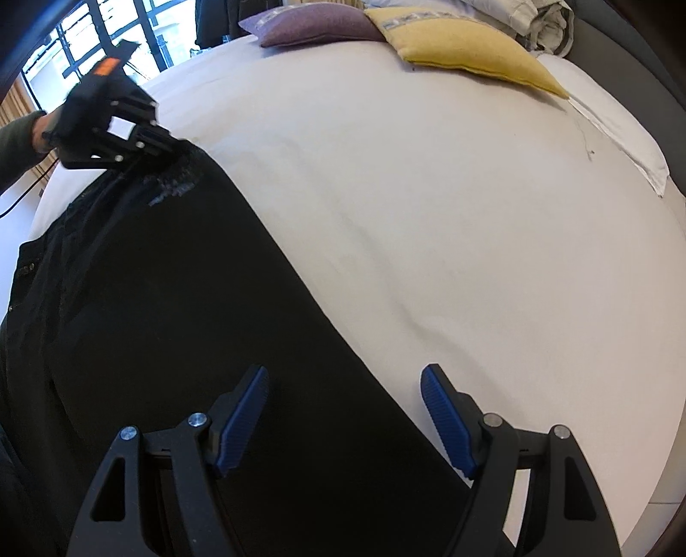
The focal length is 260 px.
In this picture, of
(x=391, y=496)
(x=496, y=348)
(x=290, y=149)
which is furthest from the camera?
(x=290, y=149)

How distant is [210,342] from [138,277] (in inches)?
3.25

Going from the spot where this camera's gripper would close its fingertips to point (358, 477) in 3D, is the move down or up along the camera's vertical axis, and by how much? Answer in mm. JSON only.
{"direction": "down", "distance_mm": 48}

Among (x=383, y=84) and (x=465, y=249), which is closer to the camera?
(x=465, y=249)

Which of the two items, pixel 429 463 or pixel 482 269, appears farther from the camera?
pixel 482 269

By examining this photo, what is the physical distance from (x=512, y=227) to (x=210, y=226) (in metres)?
0.233

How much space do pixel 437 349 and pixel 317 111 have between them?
289mm

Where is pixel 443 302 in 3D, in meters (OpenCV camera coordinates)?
(0.063, 0.005, 0.156)

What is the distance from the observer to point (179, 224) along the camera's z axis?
0.518ft

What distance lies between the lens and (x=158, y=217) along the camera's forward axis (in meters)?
0.161

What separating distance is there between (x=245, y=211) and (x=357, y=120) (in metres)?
0.179

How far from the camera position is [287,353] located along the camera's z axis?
0.126 m

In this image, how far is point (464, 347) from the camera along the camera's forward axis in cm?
14.4

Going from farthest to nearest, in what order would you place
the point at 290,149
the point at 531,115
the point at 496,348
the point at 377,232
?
the point at 531,115 → the point at 290,149 → the point at 377,232 → the point at 496,348

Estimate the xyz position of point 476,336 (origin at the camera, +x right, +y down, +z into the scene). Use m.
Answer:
(0.082, 0.027, 0.146)

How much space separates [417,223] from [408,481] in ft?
0.544

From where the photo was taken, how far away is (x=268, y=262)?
5.86 inches

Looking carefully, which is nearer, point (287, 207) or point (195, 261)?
point (195, 261)

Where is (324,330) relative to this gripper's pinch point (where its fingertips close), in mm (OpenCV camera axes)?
(-11, -18, 4)

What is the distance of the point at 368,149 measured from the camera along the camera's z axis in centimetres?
22.0

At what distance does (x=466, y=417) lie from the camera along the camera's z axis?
68mm

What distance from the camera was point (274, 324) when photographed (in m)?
0.133

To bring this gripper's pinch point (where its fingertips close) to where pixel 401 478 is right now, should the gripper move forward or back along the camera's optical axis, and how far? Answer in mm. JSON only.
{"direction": "back", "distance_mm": 29}

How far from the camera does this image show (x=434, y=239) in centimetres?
17.6

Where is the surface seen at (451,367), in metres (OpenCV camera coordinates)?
(0.063, 0.043, 0.140)

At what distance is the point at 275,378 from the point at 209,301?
59mm

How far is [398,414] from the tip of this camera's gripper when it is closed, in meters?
0.036
